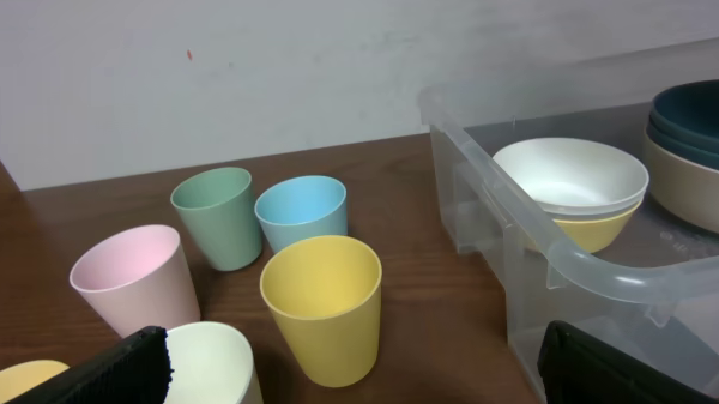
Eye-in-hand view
Q1. Distance of the dark blue bowl seen at <688, 112> from the lens?
A1. 36.7 cm

Q2. how far ahead along the gripper direction is the yellow cup seen at <321, 277>
A2. 16.2 cm

Q3. I'm aiming for the yellow cup seen at <321, 277>: left or right from here?
A3. left

Q4. Measure how far the beige bowl seen at <688, 186> is from the gripper's fingertips.
A4. 34.7 cm

Q5. Does the dark blue bowl seen at <688, 112> sit on the left-hand side of the gripper in this picture? Return a boolean.
A5. false

